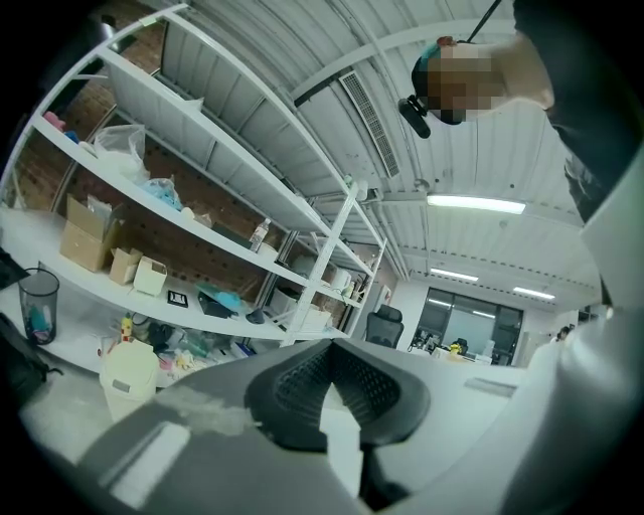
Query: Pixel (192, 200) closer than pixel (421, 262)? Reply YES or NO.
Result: YES.
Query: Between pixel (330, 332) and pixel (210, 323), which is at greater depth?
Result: Pixel (330, 332).
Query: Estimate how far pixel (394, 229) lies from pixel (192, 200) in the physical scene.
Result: 3.44 m.
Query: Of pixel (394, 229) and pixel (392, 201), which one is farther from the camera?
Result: Pixel (394, 229).
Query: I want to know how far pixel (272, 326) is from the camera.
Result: 1.00 m.
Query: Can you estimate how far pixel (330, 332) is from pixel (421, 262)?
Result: 3.76 m.
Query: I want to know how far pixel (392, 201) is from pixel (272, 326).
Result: 2.27 m.
